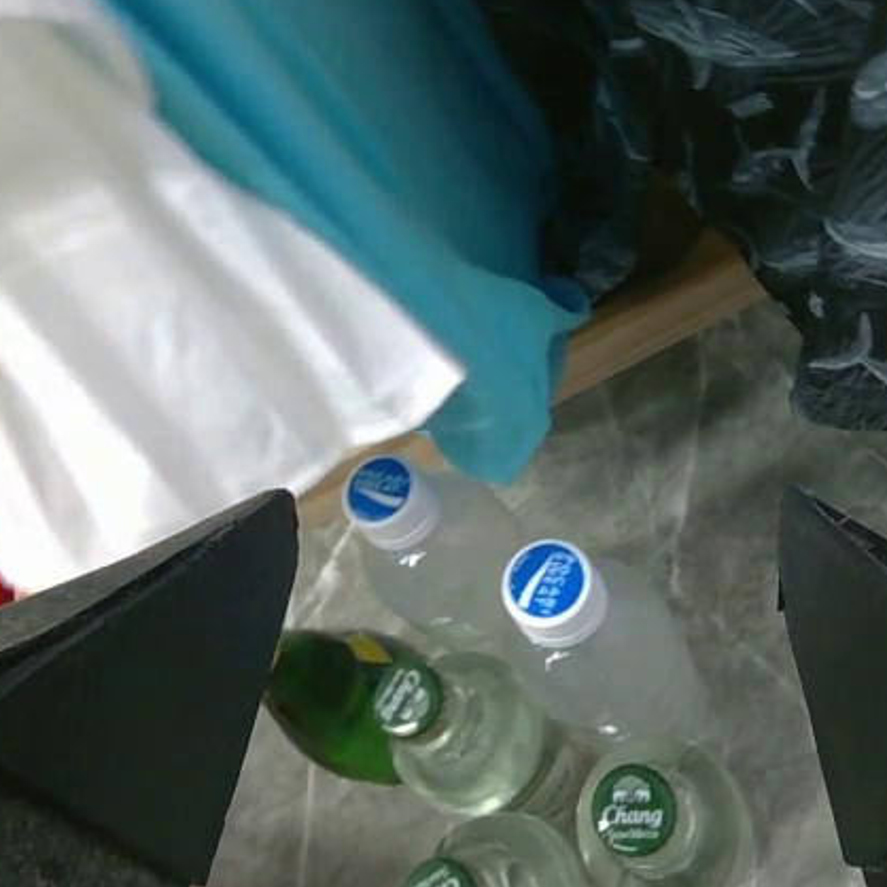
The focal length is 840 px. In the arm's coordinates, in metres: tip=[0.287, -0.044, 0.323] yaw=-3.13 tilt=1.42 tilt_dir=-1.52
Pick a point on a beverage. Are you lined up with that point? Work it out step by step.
Beverage: pixel (665, 826)
Where the gripper would land if it went straight down: (723, 763)
Offset right in the image ≈ -0.003 m
Offset up in the image ≈ -0.040 m
Image right, in the arm's axes = (cos(yaw), sin(yaw)) = (cos(-3.13), sin(-3.13)) = (-1.000, -0.012)
Image up, in the arm's axes = (-sin(yaw), cos(yaw)) = (0.012, -1.000)
Move = offset right · image right + offset up · image up = -0.003 · (-1.000, -0.012) + (-0.040) · (0.012, -1.000) = (0.003, 0.040) m
New position = tip + move = (0.287, -0.044) + (0.003, 0.040) = (0.290, -0.004) m
Length of the move = √(0.003² + 0.040²) = 0.040 m
Lined up (within 0.02 m)? 0.040 ≥ 0.02, so no
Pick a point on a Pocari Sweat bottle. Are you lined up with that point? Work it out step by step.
Pocari Sweat bottle: pixel (599, 652)
Where the gripper would land if it went straight down: (723, 763)
Offset right in the image ≈ -0.022 m
Offset up in the image ≈ 0.013 m
Image right, in the arm's axes = (cos(yaw), sin(yaw)) = (cos(-3.13), sin(-3.13)) = (-1.000, -0.012)
Image up, in the arm's axes = (-sin(yaw), cos(yaw)) = (0.012, -1.000)
Move = offset right · image right + offset up · image up = -0.022 · (-1.000, -0.012) + 0.013 · (0.012, -1.000) = (0.022, -0.013) m
New position = tip + move = (0.287, -0.044) + (0.022, -0.013) = (0.309, -0.057) m
Length of the move = √(0.022² + (-0.013)²) = 0.026 m
Lined up (within 0.02 m)? 0.026 ≥ 0.02, so no
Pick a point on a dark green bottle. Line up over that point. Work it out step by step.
Dark green bottle: pixel (325, 673)
Where the gripper would land if it went straight down: (723, 763)
Offset right in the image ≈ -0.144 m
Offset up in the image ≈ 0.020 m
Image right, in the arm's axes = (cos(yaw), sin(yaw)) = (cos(-3.13), sin(-3.13)) = (-1.000, -0.012)
Image up, in the arm's axes = (-sin(yaw), cos(yaw)) = (0.012, -1.000)
Move = offset right · image right + offset up · image up = -0.144 · (-1.000, -0.012) + 0.020 · (0.012, -1.000) = (0.144, -0.018) m
New position = tip + move = (0.287, -0.044) + (0.144, -0.018) = (0.431, -0.062) m
Length of the move = √(0.144² + (-0.018)²) = 0.145 m
Lined up before moving (within 0.02 m)? 0.145 ≥ 0.02, so no
